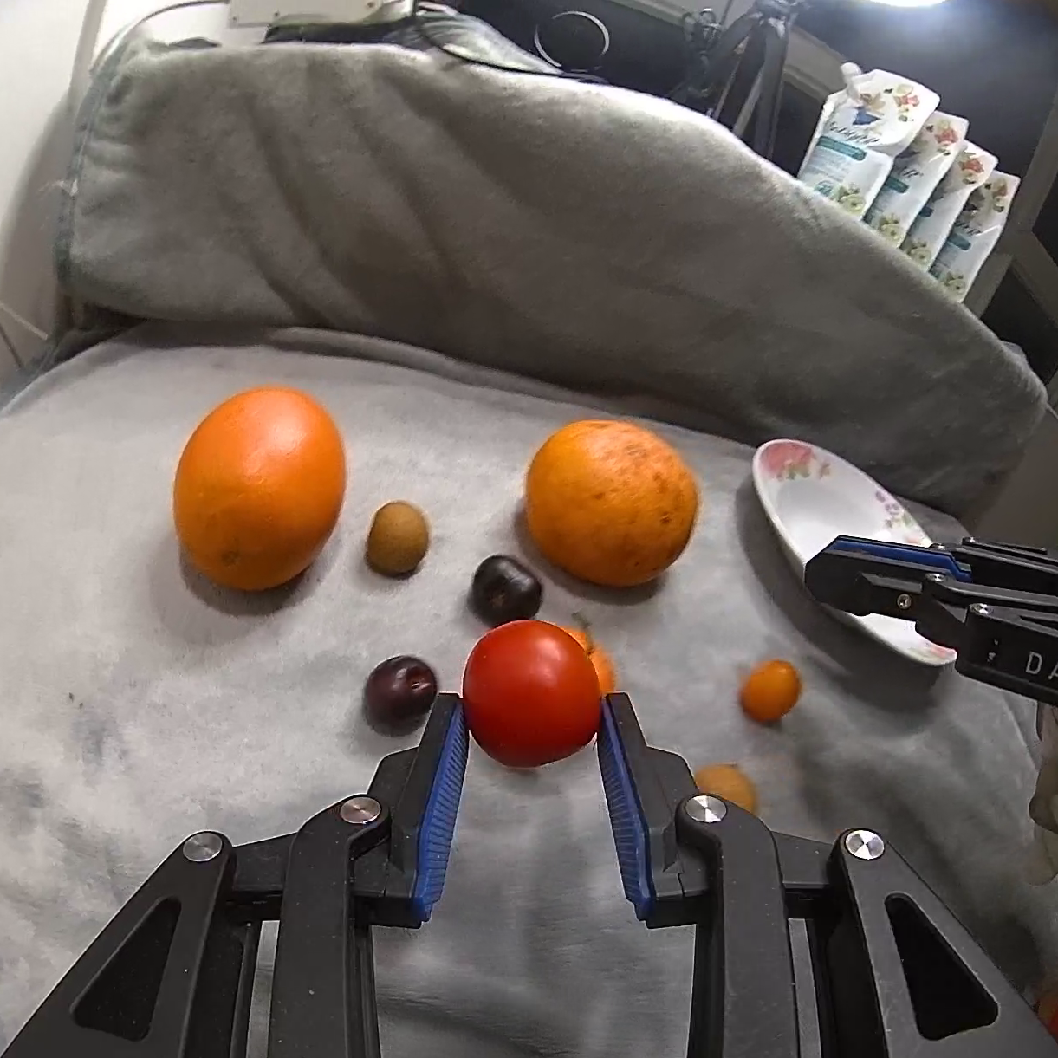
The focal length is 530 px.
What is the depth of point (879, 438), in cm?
37.2
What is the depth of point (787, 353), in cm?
30.3
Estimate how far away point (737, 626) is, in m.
0.234
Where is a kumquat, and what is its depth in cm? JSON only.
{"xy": [771, 689], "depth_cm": 19.0}
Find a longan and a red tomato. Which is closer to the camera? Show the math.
Longan: at (395, 536), depth ~ 18.8 cm
Red tomato: at (532, 691), depth ~ 10.3 cm
Comparison: 10.3 < 18.8
Closer: red tomato
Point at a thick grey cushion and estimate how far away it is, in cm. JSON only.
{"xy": [500, 220], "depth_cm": 23.6}
